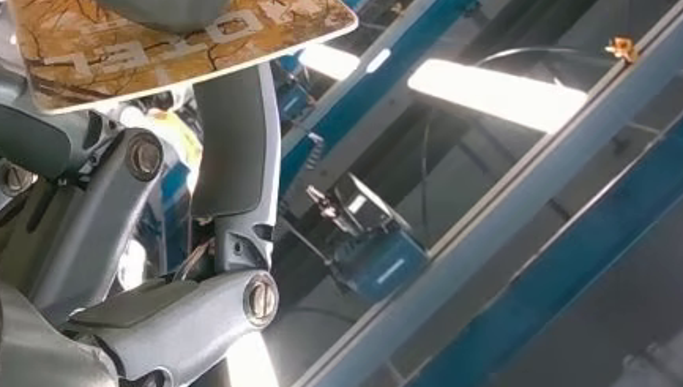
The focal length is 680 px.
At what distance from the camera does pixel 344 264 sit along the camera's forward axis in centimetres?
243.6

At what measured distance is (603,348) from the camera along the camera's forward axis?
7.716 feet

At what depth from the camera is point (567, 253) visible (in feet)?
7.53

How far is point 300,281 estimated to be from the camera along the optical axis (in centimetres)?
369.1

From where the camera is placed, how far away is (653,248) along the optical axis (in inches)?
94.13

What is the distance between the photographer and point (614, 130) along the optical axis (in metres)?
2.58

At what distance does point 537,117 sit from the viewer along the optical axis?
9.137 ft

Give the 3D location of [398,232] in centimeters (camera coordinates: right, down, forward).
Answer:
(18.1, 13.1, 239.4)

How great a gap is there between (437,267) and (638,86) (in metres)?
0.94

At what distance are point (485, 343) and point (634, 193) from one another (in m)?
0.66

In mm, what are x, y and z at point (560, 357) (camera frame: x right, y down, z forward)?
(686, 522, 2374)

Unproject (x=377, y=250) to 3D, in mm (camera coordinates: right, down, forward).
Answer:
(113, 191, 2404)

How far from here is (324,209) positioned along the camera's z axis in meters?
2.45

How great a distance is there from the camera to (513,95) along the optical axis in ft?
9.97
